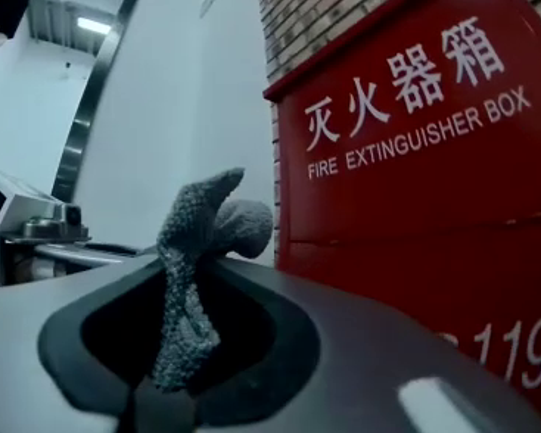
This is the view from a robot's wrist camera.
How far is the spot at (x=126, y=44) from me, looking through this camera? Report lengths in cm.
46.8 cm

How far is the spot at (x=98, y=25) from me, looking through this camera? Report lengths in cm.
167.0 cm

How far is the spot at (x=58, y=36) from me, looking through this camera? Report lengths in cm.
159.3 cm

How far is the spot at (x=176, y=47) from me, looking through this camera? Report lengths in cm.
58.5 cm

How far is the spot at (x=198, y=33) from me, looking through this camera? Report lengths in cm.
64.1 cm

How far is the spot at (x=70, y=161) from me, looking through this camera? Report lengths in cm.
39.1 cm

From where this photo was taken, how far away is the spot at (x=6, y=75)? Report lengths in cm.
125.8 cm

